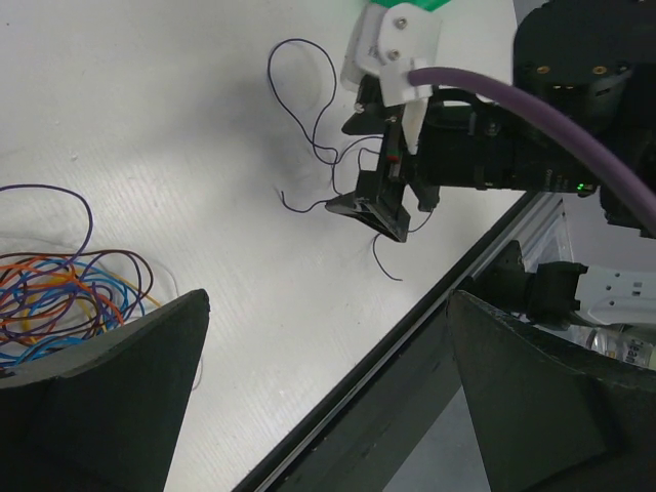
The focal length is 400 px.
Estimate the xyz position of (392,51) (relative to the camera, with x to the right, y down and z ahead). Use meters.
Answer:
(0.031, -0.100, 0.200)

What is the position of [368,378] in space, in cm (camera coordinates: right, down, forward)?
(4.4, 14.6, 46.5)

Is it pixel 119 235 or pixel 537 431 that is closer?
pixel 537 431

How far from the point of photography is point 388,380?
48.4 cm

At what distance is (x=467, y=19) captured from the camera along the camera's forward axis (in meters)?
0.549

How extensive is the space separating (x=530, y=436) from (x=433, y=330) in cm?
46.0

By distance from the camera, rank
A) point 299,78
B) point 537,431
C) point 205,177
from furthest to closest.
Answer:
point 299,78 > point 205,177 > point 537,431

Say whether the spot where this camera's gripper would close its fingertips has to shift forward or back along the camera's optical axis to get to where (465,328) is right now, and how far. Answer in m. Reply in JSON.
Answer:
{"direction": "back", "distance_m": 0.020}

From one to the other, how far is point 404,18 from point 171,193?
0.205 m

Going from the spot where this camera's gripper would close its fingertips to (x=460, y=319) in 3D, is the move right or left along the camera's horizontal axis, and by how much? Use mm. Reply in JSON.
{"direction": "right", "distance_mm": 45}

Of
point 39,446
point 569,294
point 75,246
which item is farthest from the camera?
point 569,294

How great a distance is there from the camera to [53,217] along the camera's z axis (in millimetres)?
260

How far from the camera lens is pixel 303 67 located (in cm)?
37.9

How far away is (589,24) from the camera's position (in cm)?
17.7

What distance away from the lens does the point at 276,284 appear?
0.375 m

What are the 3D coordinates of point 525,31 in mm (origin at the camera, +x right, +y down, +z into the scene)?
(92, -104, 187)

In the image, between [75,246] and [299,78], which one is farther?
[299,78]

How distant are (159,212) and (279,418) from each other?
223 millimetres

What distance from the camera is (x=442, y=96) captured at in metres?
0.267

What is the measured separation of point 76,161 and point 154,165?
0.050m

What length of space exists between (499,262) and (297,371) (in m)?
0.393

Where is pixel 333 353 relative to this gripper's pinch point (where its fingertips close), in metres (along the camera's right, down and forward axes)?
(0.005, 0.090, 0.278)

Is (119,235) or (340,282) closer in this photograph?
(119,235)

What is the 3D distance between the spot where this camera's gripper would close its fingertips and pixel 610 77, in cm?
15.2

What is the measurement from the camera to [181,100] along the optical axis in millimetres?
308

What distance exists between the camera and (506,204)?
651 millimetres

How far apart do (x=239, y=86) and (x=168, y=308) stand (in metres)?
0.269
